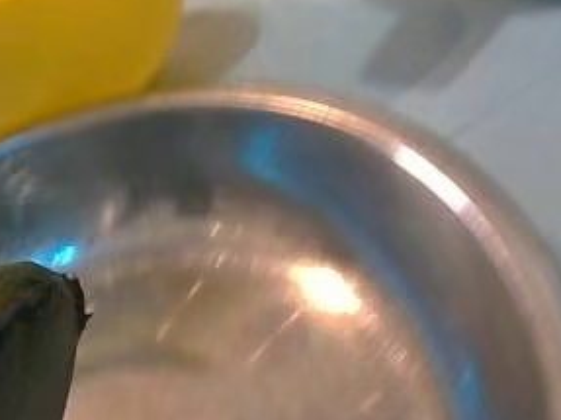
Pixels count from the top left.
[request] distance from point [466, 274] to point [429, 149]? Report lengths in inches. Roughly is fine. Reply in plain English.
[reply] About 1 inch apart.
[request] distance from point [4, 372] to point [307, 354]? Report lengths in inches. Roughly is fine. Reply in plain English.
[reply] About 3 inches apart.
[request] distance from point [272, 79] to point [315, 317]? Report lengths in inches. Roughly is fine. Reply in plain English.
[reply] About 3 inches apart.
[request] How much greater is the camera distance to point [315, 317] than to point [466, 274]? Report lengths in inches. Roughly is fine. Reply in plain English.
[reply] Roughly 1 inch farther from the camera.
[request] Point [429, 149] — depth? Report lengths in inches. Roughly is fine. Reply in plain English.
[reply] 5 inches.
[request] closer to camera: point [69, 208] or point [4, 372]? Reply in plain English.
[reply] It's point [4, 372].
